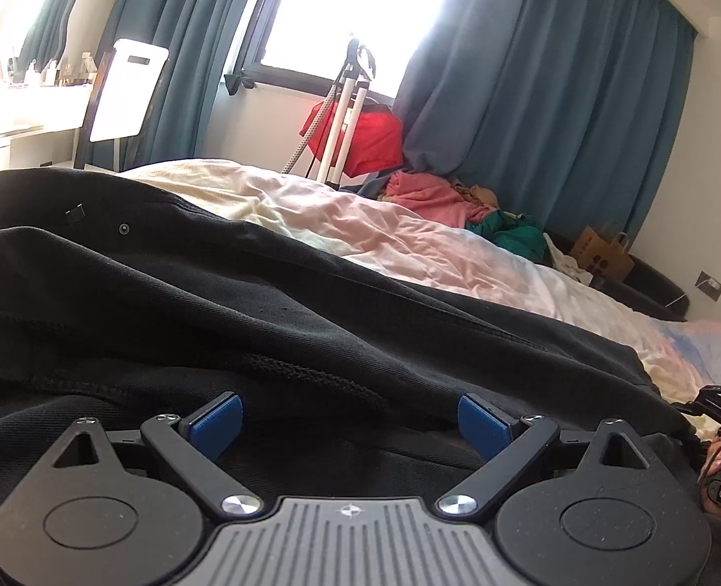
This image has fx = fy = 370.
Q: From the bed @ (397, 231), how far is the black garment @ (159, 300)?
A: about 48.2 centimeters
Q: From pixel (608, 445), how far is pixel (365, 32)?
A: about 187.5 centimeters
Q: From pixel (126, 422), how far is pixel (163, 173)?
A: about 45.0 centimeters
